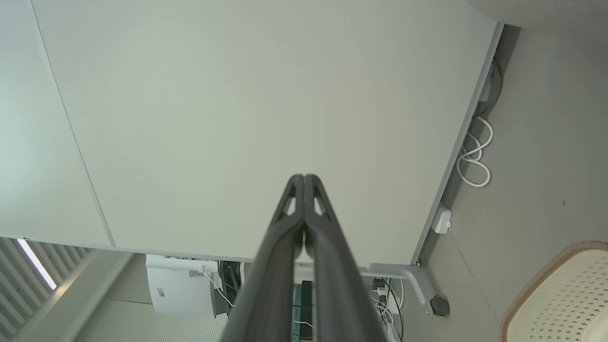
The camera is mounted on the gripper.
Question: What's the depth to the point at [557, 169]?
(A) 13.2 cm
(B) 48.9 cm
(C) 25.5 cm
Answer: B

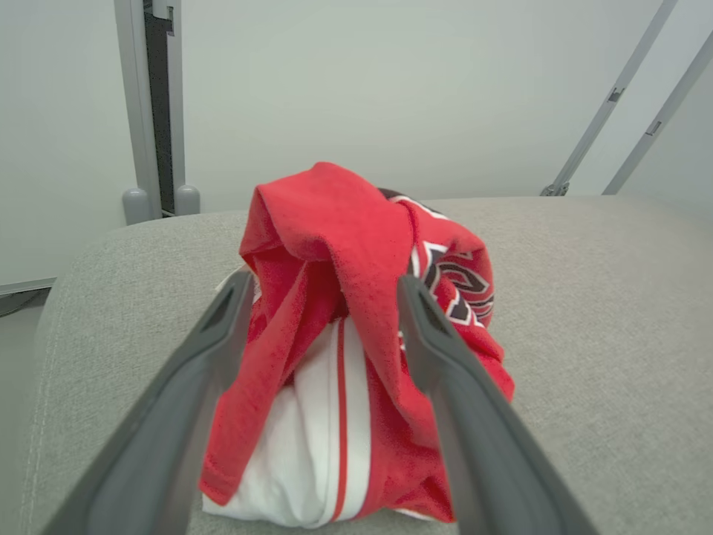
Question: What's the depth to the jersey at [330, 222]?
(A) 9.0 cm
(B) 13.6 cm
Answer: B

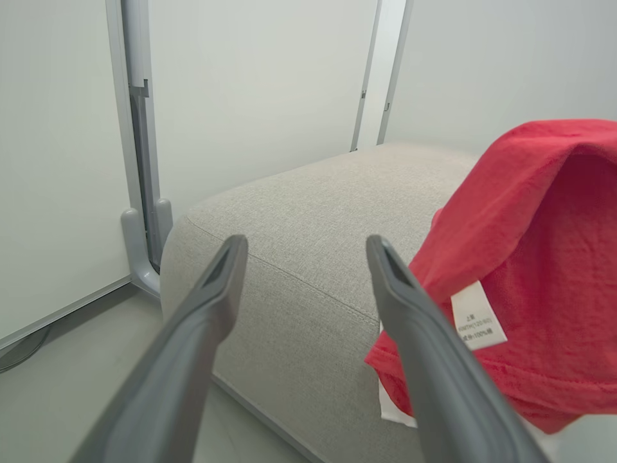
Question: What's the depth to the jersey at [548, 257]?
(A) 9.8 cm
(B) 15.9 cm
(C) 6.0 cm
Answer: B

